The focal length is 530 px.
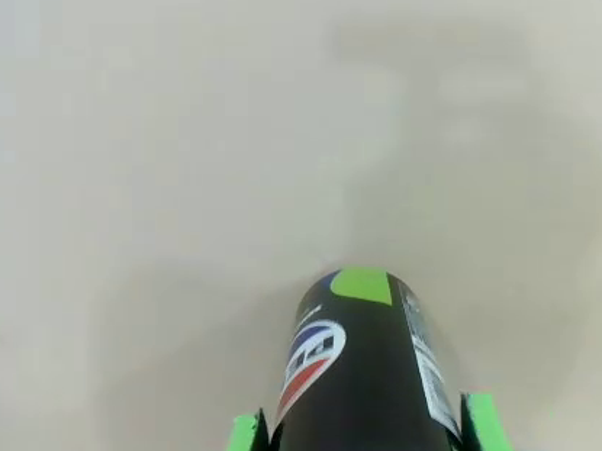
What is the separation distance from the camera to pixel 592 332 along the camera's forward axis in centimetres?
22.4

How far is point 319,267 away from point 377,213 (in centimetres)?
3.5

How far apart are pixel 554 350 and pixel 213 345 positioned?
0.542ft

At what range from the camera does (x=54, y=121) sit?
230mm

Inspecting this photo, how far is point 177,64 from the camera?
21.8 centimetres

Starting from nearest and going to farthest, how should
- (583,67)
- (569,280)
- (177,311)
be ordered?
(583,67), (569,280), (177,311)

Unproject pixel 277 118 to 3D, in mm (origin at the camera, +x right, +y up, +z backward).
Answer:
(-10, 45, -219)

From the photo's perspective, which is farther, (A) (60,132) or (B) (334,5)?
(A) (60,132)

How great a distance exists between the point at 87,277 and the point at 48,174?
54 millimetres

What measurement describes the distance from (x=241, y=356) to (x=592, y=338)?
17.2cm

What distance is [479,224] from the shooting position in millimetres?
219

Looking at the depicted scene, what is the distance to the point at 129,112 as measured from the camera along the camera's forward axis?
225mm

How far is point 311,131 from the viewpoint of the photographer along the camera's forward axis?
0.218 metres

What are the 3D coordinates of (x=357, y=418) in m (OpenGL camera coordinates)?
(0.014, -0.047, -0.123)

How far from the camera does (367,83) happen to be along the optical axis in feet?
0.693

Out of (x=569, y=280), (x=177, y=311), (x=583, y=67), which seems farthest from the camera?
(x=177, y=311)

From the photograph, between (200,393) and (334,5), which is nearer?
(334,5)

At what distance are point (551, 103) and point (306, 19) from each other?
0.358 feet

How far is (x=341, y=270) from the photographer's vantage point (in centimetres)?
22.7

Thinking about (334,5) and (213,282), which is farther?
(213,282)

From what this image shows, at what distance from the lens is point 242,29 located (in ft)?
0.693

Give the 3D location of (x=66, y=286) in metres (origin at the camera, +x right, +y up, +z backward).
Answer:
(-0.120, -0.029, -0.249)

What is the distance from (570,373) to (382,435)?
164mm
